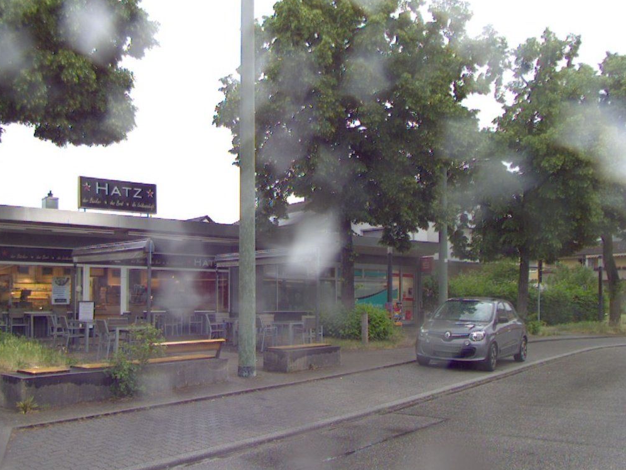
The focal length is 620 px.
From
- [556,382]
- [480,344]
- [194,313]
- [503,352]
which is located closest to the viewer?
[556,382]

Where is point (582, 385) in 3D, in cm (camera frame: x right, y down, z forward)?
(448, 248, 1125)

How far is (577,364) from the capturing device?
14.7 metres

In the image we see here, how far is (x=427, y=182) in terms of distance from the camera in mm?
21605

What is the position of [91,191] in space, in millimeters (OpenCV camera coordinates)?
(-7186, -1402, 19355)

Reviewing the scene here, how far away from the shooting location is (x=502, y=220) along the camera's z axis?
26323 millimetres

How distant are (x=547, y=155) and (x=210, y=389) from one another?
18276 millimetres

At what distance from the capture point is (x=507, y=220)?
25.8m

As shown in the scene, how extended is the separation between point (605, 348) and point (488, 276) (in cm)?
1804

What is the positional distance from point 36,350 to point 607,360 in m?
13.0

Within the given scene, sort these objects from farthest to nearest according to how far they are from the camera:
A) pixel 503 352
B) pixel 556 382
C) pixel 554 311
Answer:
pixel 554 311 > pixel 503 352 > pixel 556 382

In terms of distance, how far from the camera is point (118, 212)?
19515mm

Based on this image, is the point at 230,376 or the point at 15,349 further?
the point at 15,349

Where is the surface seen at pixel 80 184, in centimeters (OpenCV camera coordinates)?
(-748, -160, 1912)

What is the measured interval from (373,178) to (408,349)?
607 cm

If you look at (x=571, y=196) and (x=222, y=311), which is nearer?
(x=222, y=311)

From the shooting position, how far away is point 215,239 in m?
23.6

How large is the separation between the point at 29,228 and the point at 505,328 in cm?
1423

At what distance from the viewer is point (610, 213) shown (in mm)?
29857

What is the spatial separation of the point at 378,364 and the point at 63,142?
979 cm

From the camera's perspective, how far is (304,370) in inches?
476

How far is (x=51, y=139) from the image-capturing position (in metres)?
15.6

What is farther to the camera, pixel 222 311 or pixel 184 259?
pixel 184 259
